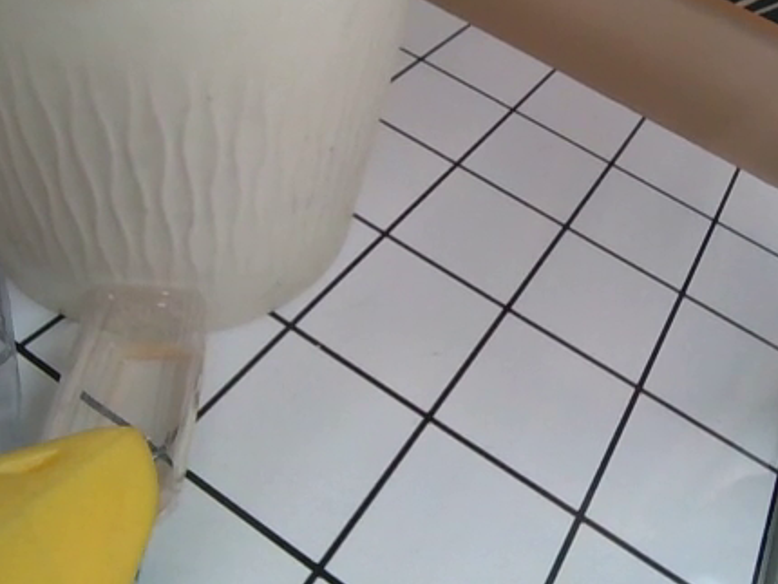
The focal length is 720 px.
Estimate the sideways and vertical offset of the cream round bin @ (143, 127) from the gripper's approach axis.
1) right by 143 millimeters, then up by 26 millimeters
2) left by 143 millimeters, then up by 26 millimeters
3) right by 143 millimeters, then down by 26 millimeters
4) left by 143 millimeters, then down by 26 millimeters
4
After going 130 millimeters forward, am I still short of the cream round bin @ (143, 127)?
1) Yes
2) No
1
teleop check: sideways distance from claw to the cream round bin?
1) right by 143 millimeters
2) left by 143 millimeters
2
